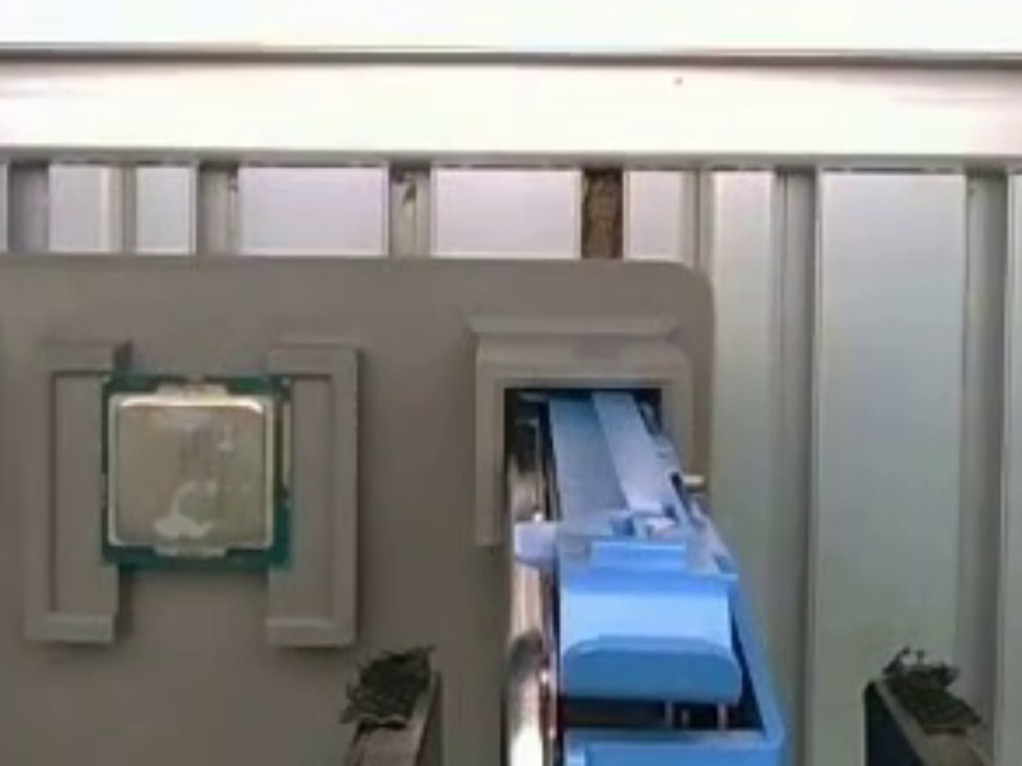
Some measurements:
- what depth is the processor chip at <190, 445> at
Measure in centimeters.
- roughly 26.7 centimeters
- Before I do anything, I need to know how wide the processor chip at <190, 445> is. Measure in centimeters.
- roughly 3.4 centimeters
